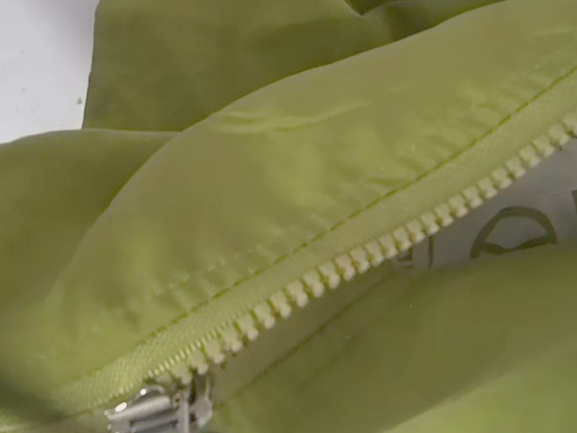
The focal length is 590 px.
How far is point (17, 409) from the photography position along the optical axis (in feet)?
0.32

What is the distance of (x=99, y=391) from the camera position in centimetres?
9.8

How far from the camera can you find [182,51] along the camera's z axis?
0.30 metres

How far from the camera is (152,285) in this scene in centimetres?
10.3

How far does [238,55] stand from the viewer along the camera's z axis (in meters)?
0.30

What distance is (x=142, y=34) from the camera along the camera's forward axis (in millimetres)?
308

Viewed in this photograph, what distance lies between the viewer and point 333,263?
0.353 ft

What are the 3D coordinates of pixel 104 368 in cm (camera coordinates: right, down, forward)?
(-3.1, 2.4, 9.8)

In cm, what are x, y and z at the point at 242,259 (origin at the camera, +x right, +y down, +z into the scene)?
(-0.9, 0.7, 10.6)

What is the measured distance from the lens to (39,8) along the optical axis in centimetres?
35.9

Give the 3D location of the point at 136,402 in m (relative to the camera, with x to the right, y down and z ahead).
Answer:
(-0.026, 0.029, 0.100)

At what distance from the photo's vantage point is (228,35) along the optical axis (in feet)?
0.99
